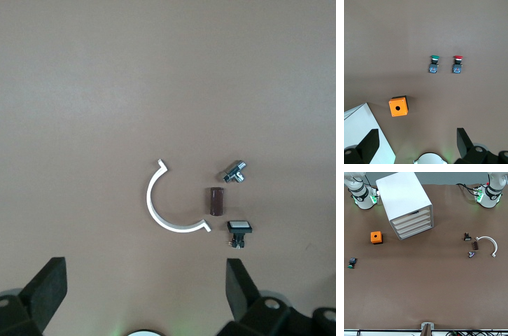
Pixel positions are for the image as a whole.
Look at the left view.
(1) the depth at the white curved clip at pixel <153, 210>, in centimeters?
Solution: 62.0 cm
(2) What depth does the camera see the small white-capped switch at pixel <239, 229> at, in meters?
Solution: 0.611 m
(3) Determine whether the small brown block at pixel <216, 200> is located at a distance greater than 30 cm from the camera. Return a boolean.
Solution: true
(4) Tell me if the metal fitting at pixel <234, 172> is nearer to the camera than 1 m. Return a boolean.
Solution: true
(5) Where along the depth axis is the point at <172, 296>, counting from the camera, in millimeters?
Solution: 672 mm
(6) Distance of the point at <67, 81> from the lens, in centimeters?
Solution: 59.2 cm
